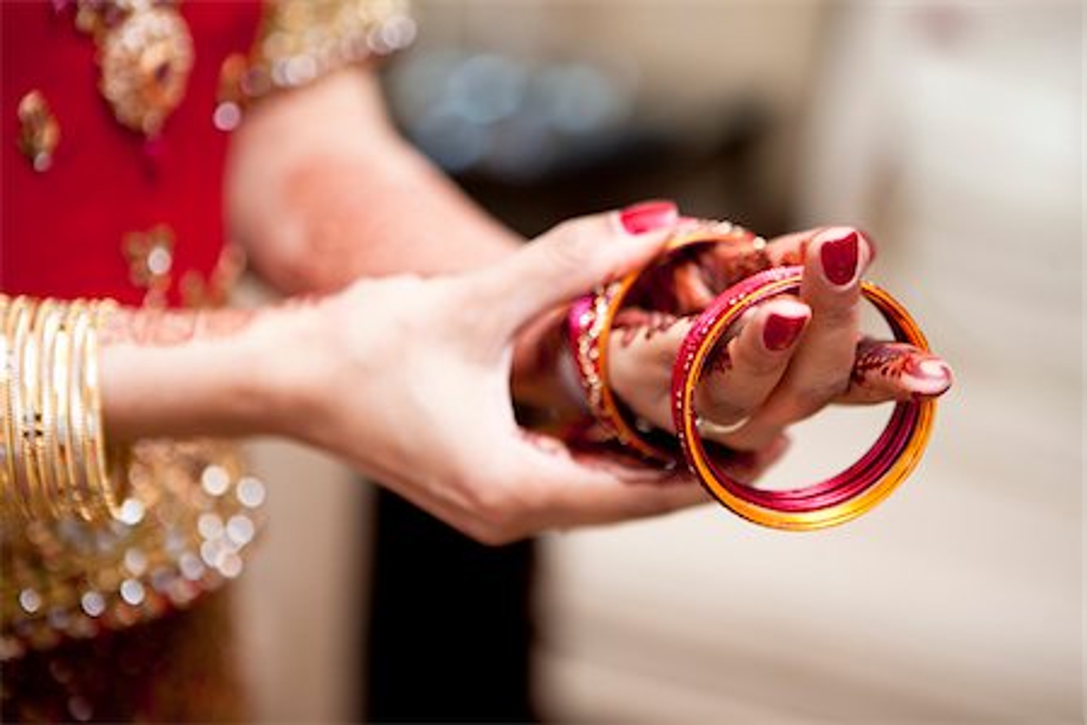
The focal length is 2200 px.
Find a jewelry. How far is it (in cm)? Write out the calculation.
Location: (827, 491)
Edge pixels: (694, 325), (885, 496)
Apparent span = √((885 - 694)² + (496 - 325)²) = 256 px
Physical span ≈ 6.8 cm
Distance = focal length × physical span / apparent span = 2200 × 6.8 / 256 = 58.4 cm
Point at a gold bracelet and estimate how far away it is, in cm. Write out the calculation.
Location: (92, 419)
Edge pixels: (92, 305), (112, 515)
Apparent span = √((112 - 92)² + (515 - 305)²) = 211 px
Physical span ≈ 6.0 cm
Distance = focal length × physical span / apparent span = 2200 × 6.0 / 211 = 62.6 cm
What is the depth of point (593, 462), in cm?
65.2
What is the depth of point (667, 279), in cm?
64.6
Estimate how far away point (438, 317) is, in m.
0.632
